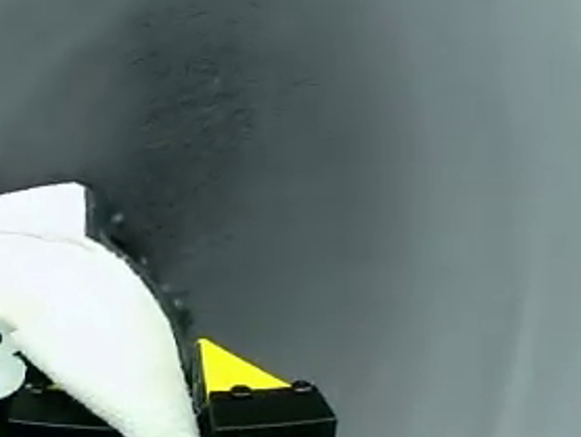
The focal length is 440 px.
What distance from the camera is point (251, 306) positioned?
177mm

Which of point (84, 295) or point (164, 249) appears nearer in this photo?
point (84, 295)

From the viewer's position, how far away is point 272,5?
0.165 m

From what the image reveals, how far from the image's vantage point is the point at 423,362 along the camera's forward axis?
0.210m

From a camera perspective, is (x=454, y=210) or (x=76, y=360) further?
(x=454, y=210)

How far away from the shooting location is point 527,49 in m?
0.214

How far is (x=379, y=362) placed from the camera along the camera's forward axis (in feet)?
0.660

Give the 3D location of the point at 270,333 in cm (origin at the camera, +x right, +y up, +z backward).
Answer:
(-0.7, -4.8, -18.1)

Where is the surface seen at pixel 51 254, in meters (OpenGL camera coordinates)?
(-0.048, -0.008, -0.081)

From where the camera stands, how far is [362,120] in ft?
0.600

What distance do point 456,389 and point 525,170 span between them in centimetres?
12.1

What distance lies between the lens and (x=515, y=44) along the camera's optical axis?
210 mm

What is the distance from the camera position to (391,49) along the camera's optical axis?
0.184m

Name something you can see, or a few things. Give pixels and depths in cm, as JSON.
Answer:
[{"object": "shoe", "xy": [9, 260], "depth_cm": 7.5}]

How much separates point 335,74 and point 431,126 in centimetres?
5.3

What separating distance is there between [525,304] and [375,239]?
0.390 feet

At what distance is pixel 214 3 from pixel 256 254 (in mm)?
101

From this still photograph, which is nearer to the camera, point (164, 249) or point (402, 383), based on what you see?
point (164, 249)
